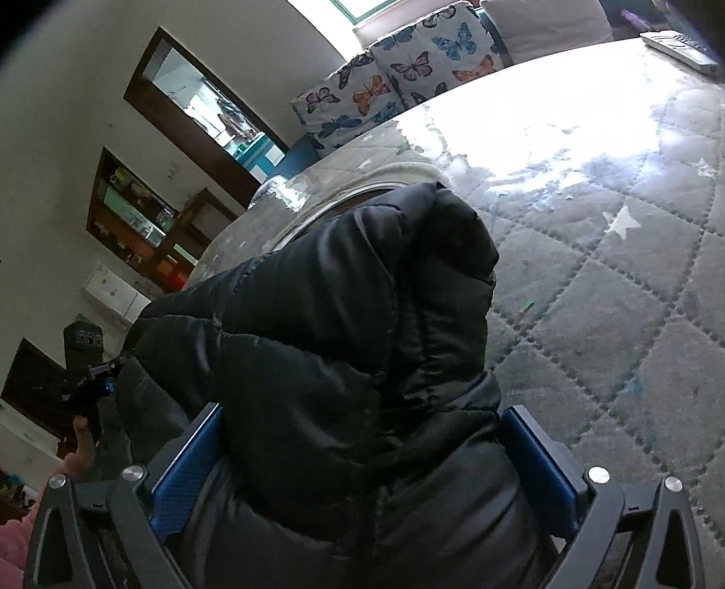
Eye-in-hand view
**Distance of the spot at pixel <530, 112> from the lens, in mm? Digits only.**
241

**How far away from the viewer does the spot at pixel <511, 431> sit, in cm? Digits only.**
8.7

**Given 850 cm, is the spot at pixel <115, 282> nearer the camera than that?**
Yes.

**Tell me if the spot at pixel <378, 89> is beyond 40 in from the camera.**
Yes.

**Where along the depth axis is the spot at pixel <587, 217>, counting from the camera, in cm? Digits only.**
13.6

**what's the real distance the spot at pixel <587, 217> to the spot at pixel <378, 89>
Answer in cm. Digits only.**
183.2

